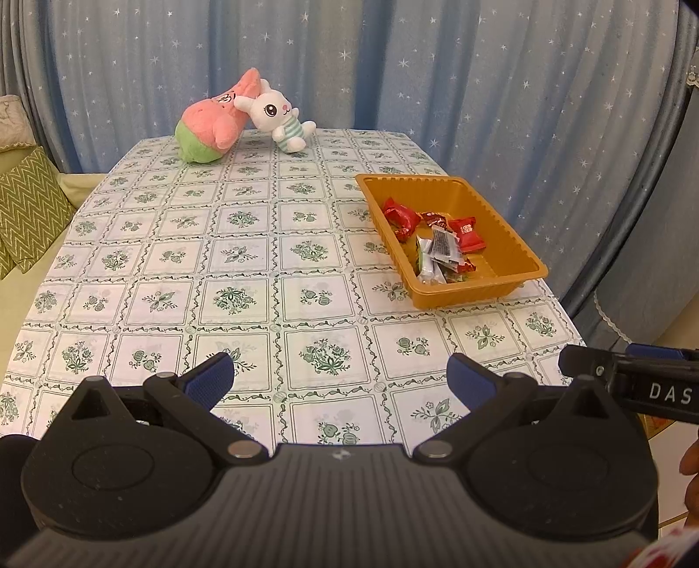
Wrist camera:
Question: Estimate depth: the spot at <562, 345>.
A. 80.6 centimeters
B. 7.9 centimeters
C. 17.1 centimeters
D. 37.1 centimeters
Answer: D.

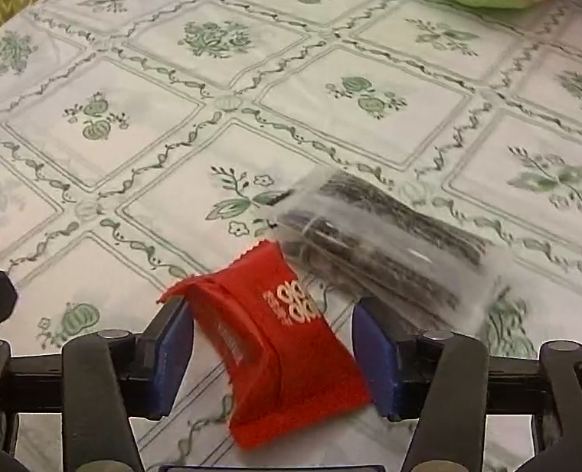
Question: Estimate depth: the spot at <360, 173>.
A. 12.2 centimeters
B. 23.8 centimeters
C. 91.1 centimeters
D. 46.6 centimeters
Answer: B.

